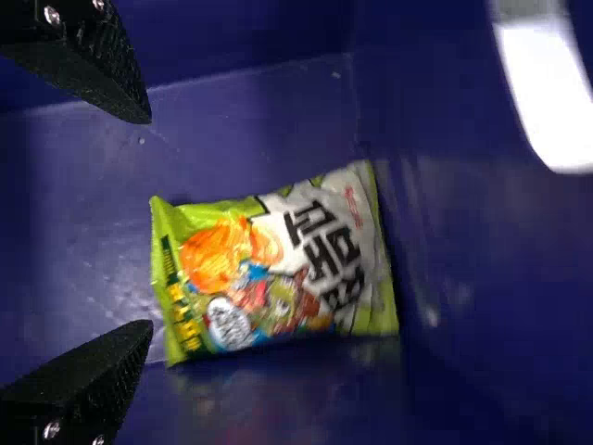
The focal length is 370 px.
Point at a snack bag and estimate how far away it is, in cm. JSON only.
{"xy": [254, 271], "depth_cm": 34.0}
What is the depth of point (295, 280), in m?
0.34
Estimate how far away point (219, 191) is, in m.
0.40
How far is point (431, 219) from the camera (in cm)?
26.8
